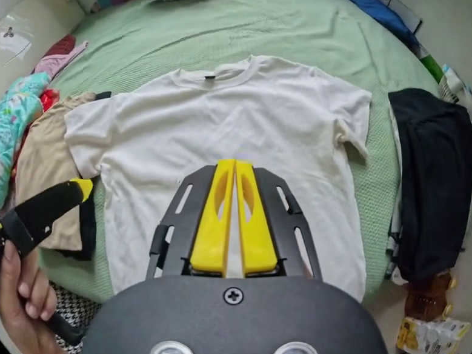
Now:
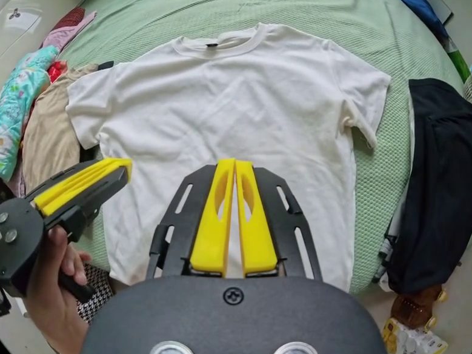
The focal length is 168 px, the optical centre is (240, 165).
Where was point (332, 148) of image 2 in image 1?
[331, 163]
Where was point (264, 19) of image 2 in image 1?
[254, 51]
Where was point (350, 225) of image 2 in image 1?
[356, 230]
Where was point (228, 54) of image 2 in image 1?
[226, 85]
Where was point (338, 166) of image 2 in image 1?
[337, 178]
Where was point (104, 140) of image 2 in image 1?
[105, 170]
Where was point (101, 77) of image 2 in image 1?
[100, 107]
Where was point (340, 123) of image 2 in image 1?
[334, 140]
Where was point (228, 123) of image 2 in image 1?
[232, 149]
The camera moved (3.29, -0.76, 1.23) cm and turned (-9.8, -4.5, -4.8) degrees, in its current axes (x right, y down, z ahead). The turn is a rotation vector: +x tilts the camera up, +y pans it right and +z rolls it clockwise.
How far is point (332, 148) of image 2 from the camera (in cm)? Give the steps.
Match in image 1: (331, 163)
Lens distortion: too large to triangulate
Depth ≈ 22.1 cm
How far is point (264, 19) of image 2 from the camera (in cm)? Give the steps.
Match in image 1: (254, 51)
Lens distortion: too large to triangulate
Depth ≈ 29.2 cm
